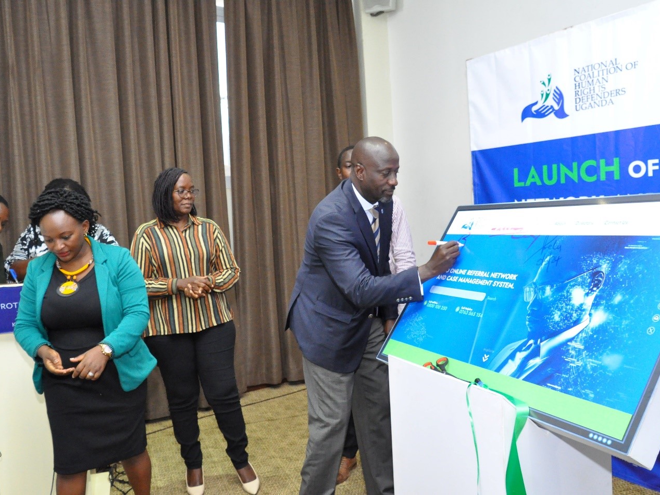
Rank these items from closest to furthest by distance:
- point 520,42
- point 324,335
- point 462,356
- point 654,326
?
point 654,326 → point 462,356 → point 324,335 → point 520,42

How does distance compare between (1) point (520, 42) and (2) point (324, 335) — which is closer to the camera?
(2) point (324, 335)

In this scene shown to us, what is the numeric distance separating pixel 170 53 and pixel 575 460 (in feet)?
11.6

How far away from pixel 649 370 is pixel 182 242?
2142 millimetres

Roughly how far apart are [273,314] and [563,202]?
2896 millimetres

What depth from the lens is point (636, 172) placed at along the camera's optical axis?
2.81 meters

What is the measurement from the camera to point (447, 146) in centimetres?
410

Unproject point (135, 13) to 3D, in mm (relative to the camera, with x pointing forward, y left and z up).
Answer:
(3837, 1287, 1547)

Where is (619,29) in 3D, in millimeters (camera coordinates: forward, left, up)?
(2827, -1407, 1061)

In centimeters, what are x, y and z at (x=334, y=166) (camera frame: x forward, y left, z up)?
(466, -4, 65)

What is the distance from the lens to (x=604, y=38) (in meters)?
2.90

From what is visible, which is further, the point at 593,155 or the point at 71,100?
the point at 71,100

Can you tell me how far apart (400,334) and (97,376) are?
108 centimetres

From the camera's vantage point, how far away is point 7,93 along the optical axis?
3489 millimetres

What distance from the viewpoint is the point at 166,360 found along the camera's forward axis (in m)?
2.77

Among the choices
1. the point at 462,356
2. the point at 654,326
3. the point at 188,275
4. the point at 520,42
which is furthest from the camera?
the point at 520,42

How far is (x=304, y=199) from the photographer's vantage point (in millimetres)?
4453

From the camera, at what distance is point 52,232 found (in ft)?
6.71

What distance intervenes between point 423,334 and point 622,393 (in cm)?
70

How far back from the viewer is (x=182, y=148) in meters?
3.94

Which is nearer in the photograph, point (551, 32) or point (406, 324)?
point (406, 324)

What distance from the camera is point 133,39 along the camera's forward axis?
3845mm

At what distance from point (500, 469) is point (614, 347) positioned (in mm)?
407
